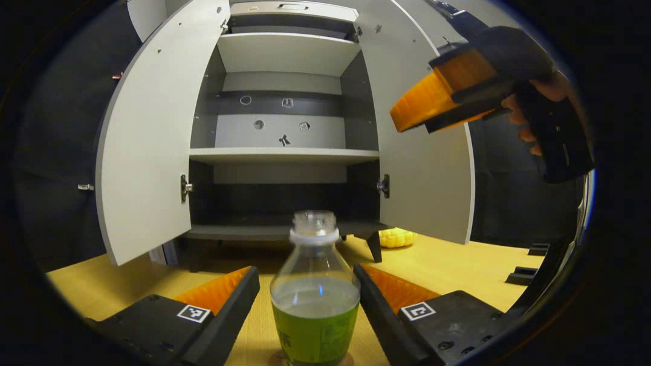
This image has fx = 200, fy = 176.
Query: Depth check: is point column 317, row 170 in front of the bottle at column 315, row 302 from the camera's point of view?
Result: no
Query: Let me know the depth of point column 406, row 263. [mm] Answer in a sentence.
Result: From the viewpoint of this photo, point column 406, row 263 is 461 mm away.
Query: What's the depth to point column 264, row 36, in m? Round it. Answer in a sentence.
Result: In this image, the depth of point column 264, row 36 is roughly 0.43 m.
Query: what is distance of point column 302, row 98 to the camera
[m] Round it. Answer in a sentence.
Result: The camera is separated from point column 302, row 98 by 0.70 m.
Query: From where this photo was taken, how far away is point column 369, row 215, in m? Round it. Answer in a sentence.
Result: Along the camera's viewing axis, point column 369, row 215 is 0.55 m out.
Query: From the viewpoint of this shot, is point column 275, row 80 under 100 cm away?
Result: yes
